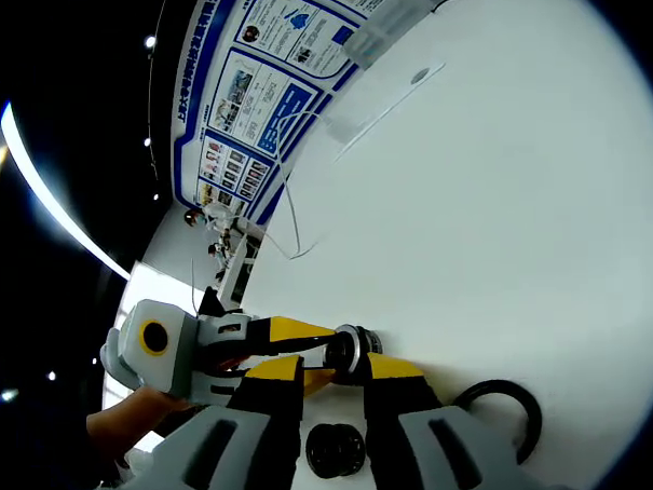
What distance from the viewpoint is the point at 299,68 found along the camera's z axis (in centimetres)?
162.6

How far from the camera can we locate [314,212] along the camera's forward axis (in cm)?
39.6

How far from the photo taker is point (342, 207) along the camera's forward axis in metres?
0.294

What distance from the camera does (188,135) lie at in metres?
2.445

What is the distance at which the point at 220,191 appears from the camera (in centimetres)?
344.8

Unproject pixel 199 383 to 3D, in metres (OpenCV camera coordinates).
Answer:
(-0.101, 0.107, 0.134)

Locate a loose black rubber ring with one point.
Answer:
(501, 408)

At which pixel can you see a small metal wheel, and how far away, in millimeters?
[351,348], 130 millimeters

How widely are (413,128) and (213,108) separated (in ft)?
9.019

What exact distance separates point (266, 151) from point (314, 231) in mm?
2638

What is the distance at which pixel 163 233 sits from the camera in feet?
12.220

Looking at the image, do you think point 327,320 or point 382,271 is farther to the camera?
point 327,320

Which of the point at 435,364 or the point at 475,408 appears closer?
the point at 475,408

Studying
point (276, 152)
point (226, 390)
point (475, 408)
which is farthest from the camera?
point (276, 152)

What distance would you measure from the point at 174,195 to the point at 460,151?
491.4 cm

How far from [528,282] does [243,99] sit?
8.678 ft

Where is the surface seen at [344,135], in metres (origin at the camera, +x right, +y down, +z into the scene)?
(0.031, -0.195, 0.373)

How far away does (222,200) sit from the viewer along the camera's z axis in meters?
3.639

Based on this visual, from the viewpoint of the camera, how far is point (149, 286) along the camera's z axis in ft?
10.896
